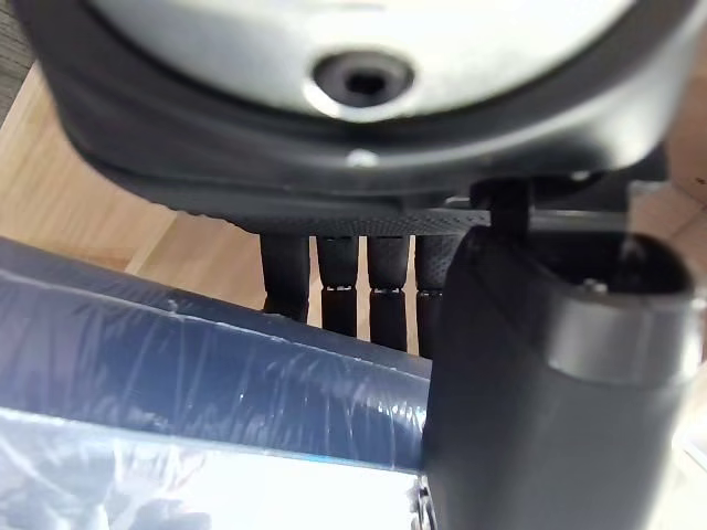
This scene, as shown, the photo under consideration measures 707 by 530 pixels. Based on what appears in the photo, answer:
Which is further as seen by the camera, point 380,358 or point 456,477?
point 380,358

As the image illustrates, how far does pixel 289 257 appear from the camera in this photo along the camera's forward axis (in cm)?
13.1

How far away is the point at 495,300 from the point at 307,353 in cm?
5.1

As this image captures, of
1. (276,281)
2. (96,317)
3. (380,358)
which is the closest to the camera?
(96,317)

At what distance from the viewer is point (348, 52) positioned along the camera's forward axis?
0.127 feet

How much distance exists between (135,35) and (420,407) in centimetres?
9.0

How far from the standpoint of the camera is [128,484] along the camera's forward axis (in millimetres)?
59

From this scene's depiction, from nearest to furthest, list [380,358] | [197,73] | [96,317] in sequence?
[197,73]
[96,317]
[380,358]

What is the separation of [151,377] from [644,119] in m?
0.091

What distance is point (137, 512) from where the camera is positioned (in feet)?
0.198

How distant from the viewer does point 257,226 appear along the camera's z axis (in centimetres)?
9.7

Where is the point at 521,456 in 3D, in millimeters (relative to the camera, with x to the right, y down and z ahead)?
(22, 25, 48)

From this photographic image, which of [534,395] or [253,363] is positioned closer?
[534,395]

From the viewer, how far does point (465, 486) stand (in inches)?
2.36

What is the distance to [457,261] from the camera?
6.1 centimetres

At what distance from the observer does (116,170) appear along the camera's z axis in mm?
55

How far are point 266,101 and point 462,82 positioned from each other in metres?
0.026

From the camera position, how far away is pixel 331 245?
133mm

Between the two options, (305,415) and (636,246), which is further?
(305,415)

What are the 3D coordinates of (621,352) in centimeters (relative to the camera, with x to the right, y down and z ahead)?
(3.1, 0.8, 4.1)

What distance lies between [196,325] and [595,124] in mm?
80

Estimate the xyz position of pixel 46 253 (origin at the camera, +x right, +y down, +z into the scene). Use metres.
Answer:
(-0.069, -0.007, 0.070)
